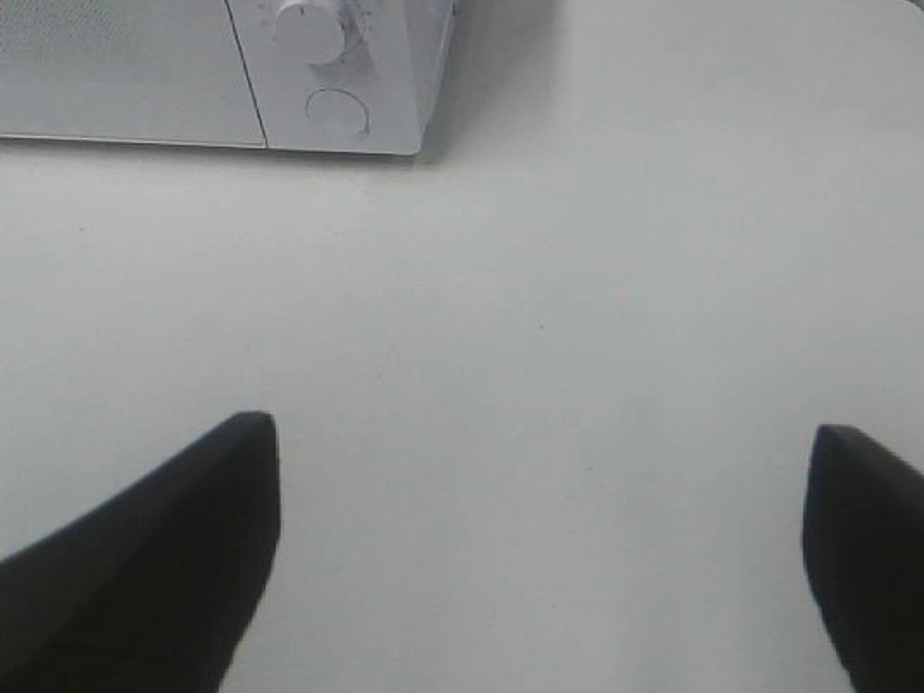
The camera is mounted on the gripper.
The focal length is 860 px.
end effector lateral offset to the microwave at column 185, row 9: Left: 18.4 cm
end effector to the microwave at column 185, row 9 axial: 37.2 cm
